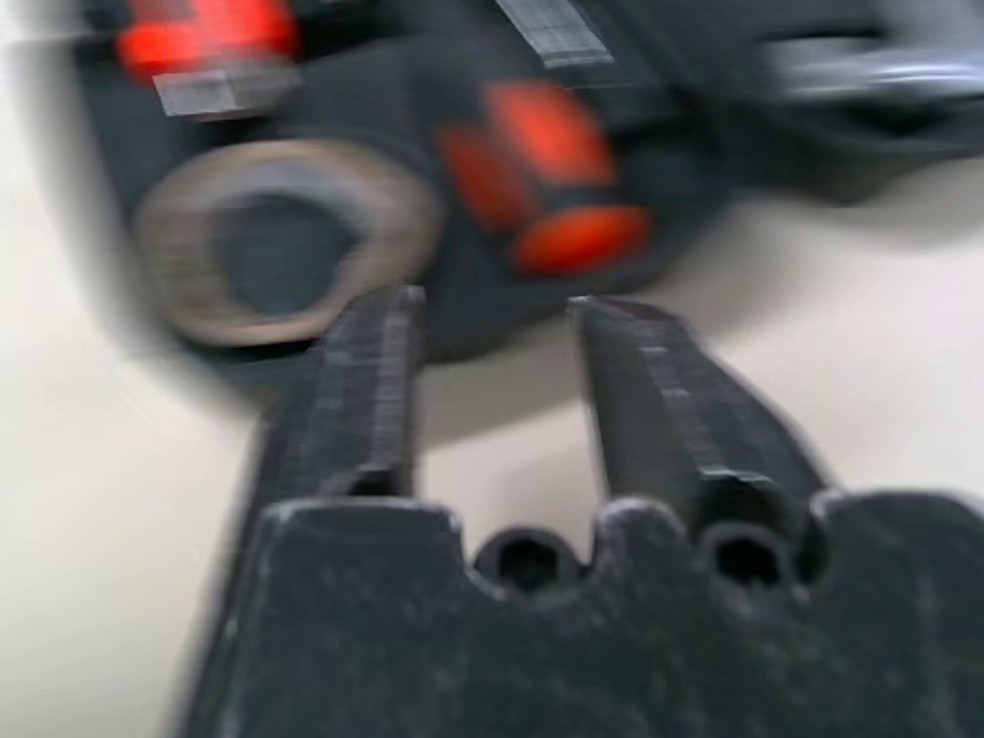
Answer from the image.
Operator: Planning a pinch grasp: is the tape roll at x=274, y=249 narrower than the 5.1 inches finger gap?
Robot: Yes
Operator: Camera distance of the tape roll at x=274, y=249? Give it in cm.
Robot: 15.7 centimetres
